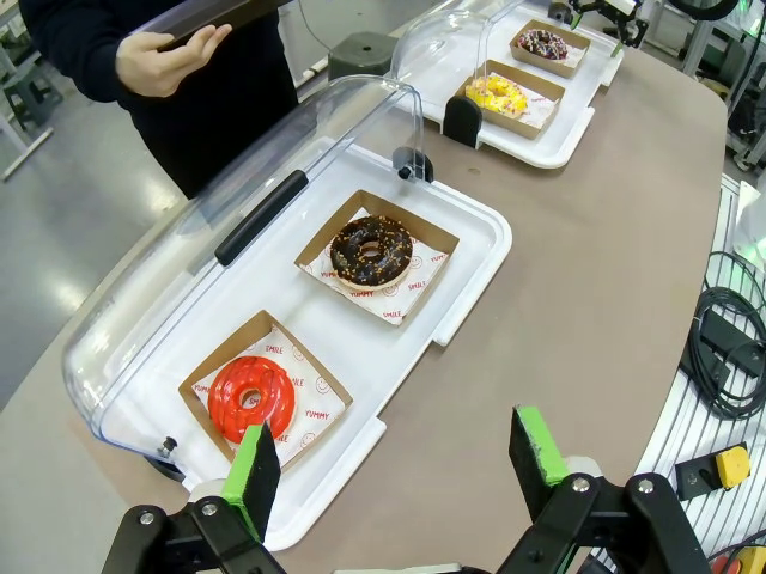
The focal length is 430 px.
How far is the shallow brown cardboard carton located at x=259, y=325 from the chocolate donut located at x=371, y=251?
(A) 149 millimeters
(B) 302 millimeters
(A) 149 millimeters
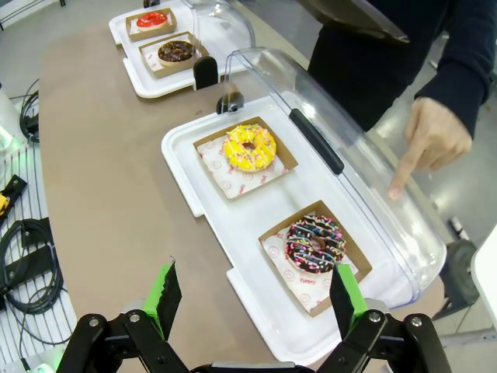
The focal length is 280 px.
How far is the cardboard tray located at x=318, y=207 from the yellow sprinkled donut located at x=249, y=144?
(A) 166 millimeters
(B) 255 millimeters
(A) 166 millimeters
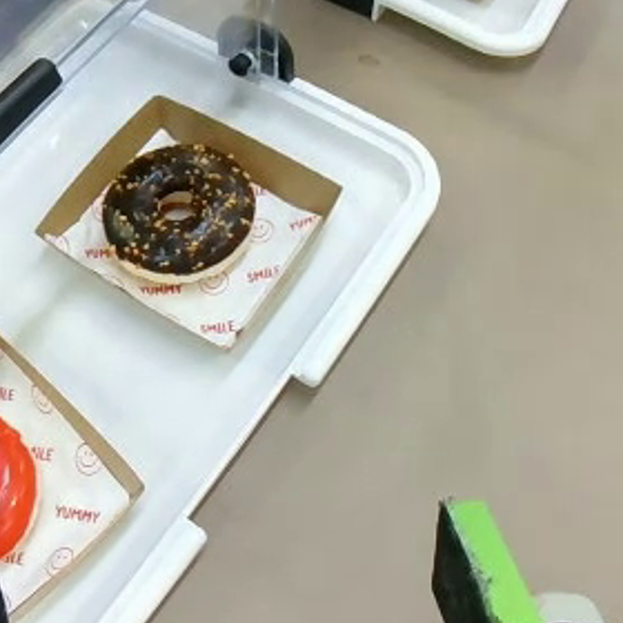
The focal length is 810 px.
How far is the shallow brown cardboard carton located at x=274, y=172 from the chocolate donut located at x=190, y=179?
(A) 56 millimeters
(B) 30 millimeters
(A) 56 millimeters
